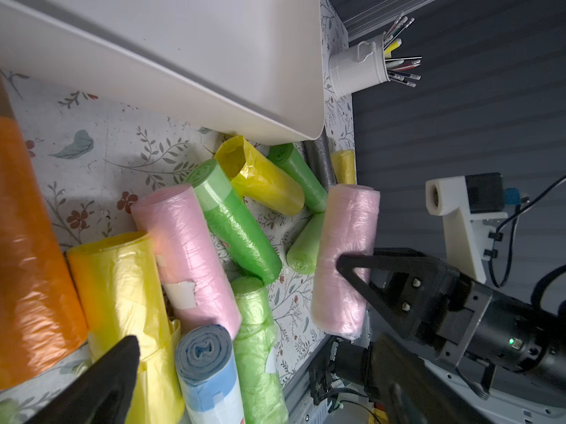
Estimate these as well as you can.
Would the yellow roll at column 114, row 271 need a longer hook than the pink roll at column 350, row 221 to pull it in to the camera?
No.
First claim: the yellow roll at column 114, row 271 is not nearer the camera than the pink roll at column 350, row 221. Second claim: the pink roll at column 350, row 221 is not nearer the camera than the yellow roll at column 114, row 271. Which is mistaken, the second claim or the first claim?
The first claim.
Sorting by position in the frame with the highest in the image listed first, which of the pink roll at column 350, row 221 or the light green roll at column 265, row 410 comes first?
The pink roll.
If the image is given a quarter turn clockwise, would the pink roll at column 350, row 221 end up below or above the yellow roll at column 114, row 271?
Below.
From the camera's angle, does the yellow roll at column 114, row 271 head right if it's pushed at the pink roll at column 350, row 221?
Yes.
